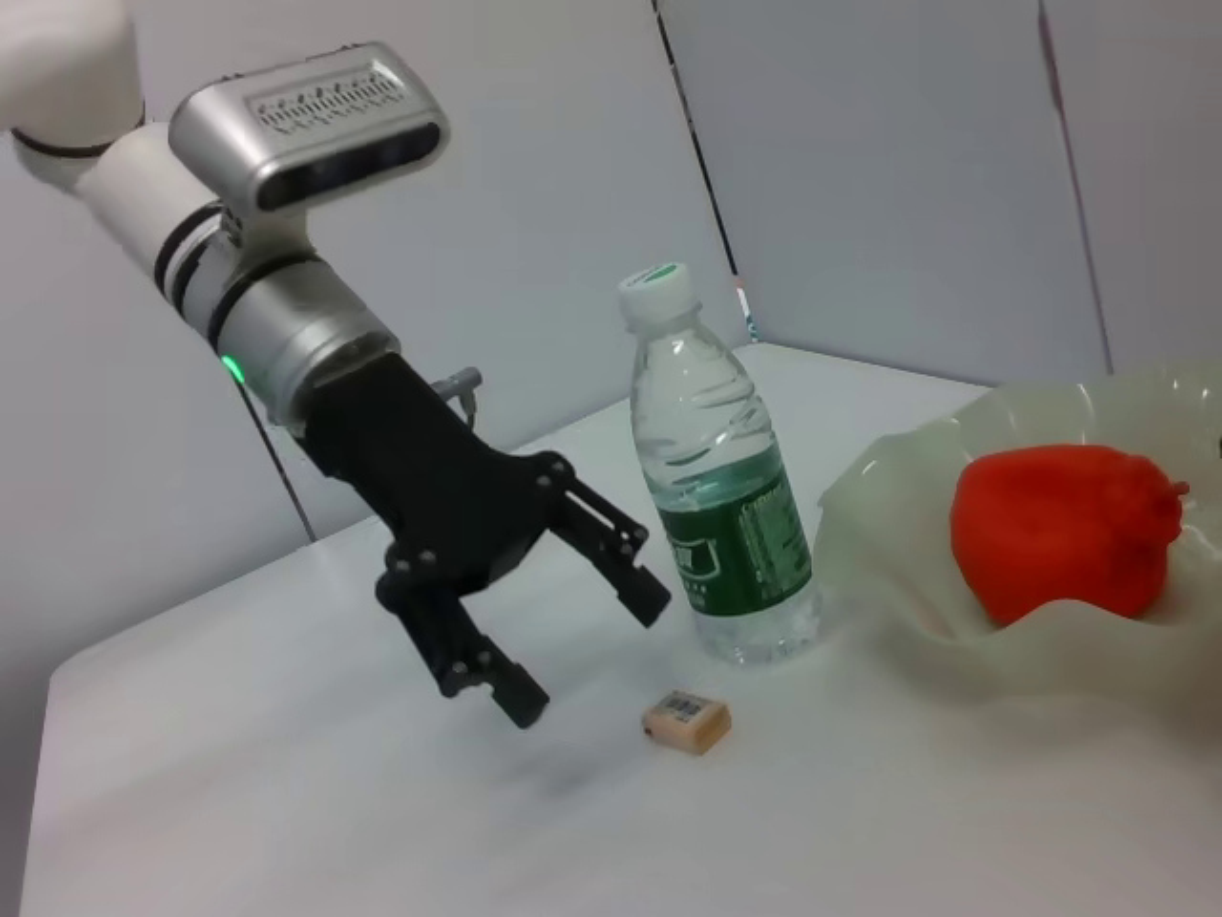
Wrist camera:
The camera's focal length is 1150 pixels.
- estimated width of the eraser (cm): 2.4
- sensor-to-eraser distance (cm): 47.3
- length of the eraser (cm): 3.5
